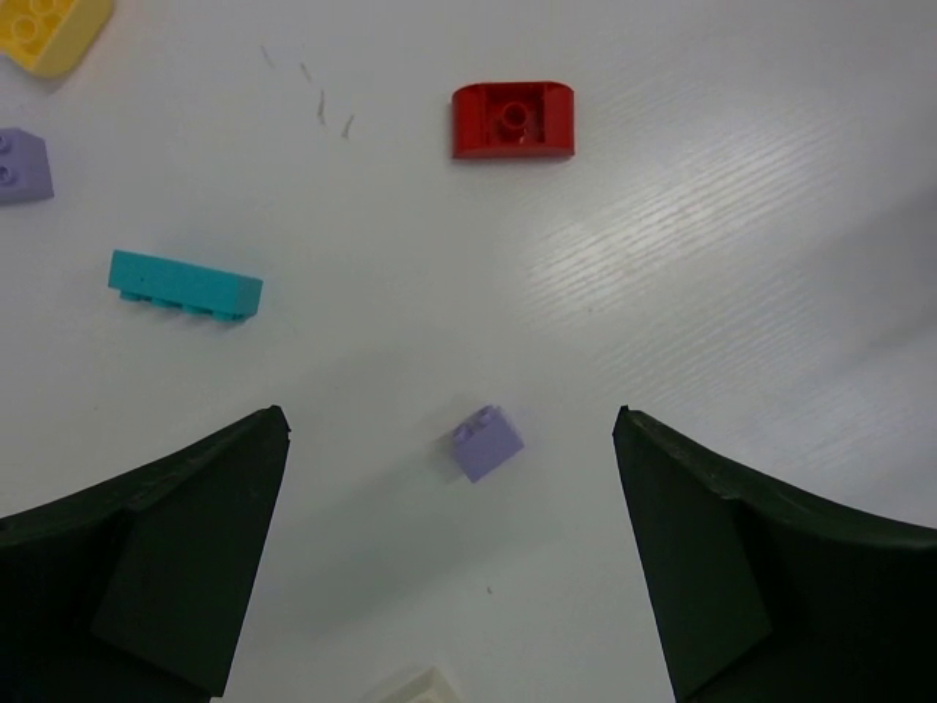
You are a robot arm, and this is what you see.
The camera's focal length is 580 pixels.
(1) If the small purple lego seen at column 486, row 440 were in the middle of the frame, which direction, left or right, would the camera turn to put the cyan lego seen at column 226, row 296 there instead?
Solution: Left.
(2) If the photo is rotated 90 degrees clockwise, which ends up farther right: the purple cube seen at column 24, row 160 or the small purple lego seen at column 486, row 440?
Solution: The purple cube.
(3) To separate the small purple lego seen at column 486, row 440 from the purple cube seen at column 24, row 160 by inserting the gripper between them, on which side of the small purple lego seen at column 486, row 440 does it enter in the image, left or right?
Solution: Left.
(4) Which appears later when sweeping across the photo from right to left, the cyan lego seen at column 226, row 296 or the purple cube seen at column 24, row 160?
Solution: The purple cube.
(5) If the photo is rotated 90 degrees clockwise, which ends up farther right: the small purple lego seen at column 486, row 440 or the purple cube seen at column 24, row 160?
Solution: The purple cube.
